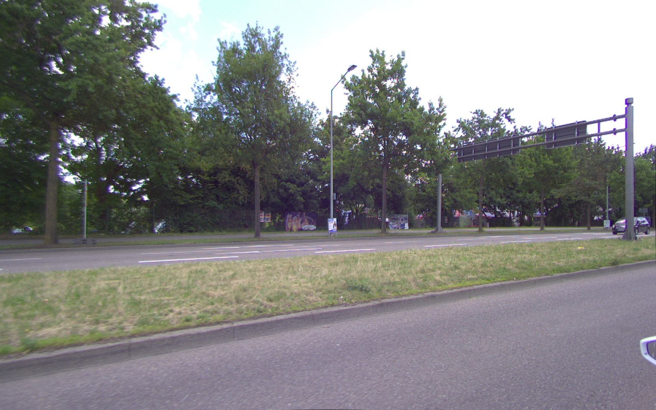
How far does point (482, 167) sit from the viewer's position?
2987 cm

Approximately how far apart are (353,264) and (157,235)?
16348 millimetres

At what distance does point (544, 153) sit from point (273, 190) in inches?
1036

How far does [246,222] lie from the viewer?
30.5 metres

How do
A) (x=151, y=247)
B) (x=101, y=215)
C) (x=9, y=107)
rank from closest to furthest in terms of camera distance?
(x=151, y=247) < (x=9, y=107) < (x=101, y=215)

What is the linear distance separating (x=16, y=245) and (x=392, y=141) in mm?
21438

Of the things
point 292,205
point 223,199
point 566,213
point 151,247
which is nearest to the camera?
point 151,247

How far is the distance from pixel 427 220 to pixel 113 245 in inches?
1428

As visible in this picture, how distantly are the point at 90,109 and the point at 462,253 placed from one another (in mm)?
16576

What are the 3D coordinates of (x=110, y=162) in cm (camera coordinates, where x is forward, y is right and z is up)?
(1995, -1306, 258)

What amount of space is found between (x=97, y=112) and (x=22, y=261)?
8.59m

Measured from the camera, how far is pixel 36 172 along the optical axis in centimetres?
1801

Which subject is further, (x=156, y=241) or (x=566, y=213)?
(x=566, y=213)

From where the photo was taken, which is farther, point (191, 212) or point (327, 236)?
point (191, 212)

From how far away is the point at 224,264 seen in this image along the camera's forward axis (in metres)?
7.13

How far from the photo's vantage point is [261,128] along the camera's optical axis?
1802 centimetres

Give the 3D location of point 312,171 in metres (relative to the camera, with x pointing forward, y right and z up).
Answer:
(29.69, -1.56, 3.06)

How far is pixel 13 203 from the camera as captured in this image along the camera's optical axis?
1816cm

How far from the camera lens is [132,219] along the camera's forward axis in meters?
21.8

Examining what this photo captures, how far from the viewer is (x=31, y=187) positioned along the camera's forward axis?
20388mm

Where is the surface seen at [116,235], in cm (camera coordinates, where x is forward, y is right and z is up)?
(1936, -1232, -153)

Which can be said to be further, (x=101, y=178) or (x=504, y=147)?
(x=504, y=147)

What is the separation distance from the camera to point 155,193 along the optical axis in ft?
78.3
